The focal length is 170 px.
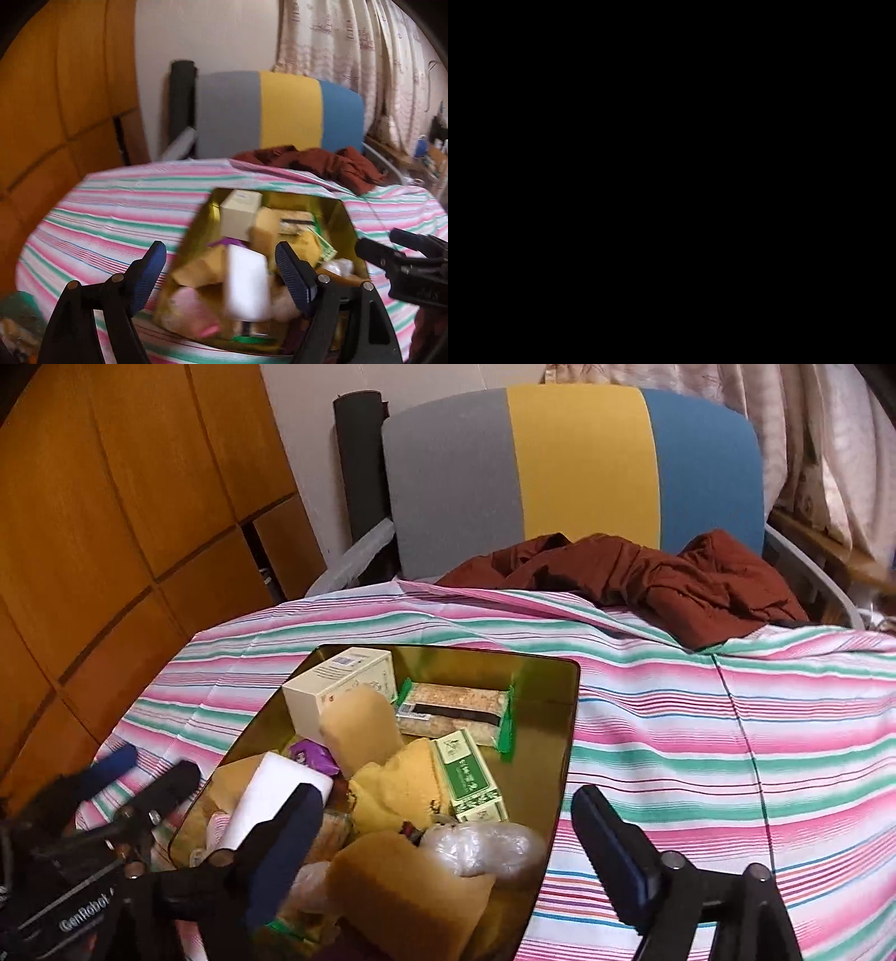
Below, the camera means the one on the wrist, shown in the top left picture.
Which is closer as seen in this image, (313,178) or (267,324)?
(267,324)

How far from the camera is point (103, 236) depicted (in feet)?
1.003

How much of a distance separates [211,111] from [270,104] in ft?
1.103

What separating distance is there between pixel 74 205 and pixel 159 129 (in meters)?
1.015

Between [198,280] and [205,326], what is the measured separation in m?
0.060

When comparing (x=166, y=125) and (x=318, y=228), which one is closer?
(x=318, y=228)

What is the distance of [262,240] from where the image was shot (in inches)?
9.34

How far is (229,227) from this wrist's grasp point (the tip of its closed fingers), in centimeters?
13.0

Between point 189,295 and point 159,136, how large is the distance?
133.1cm

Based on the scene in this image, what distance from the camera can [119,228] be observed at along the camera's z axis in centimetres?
32.8

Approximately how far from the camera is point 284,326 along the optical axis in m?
0.156

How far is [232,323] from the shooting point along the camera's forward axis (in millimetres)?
163

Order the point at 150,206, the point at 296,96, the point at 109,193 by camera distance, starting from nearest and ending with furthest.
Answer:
the point at 150,206 → the point at 109,193 → the point at 296,96

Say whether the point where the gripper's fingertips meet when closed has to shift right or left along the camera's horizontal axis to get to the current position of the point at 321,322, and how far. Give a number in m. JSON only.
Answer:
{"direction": "right", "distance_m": 0.040}

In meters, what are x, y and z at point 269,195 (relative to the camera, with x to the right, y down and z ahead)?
(0.097, 0.000, 0.330)

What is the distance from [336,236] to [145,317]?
0.357m

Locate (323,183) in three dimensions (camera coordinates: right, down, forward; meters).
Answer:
(0.281, -0.033, 0.409)

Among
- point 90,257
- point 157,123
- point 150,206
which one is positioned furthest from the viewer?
point 157,123

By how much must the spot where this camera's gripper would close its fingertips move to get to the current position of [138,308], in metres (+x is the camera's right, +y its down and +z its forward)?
(-0.039, 0.019, -0.069)

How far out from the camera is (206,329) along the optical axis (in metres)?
0.153

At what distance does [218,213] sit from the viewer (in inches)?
13.89

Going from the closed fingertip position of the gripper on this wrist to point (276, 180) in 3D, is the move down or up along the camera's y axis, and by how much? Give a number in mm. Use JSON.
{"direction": "up", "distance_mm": 74}

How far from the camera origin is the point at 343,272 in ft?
0.609

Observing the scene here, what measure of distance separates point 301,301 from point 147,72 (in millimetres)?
1427

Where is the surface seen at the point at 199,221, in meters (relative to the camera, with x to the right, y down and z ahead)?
(-0.036, 0.046, 0.294)

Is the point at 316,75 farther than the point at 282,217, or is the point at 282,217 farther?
the point at 316,75

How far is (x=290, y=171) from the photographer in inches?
17.37
